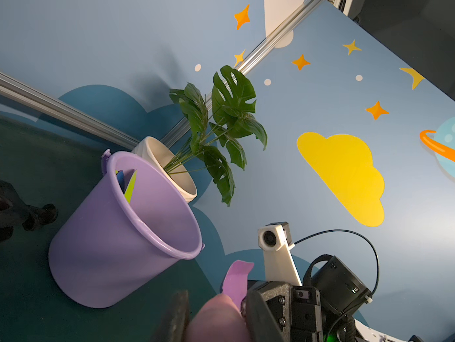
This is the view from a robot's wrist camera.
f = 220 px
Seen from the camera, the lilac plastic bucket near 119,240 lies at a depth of 287 millimeters.
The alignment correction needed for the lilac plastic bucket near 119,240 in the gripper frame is 130 millimeters to the left and 117 millimeters down.
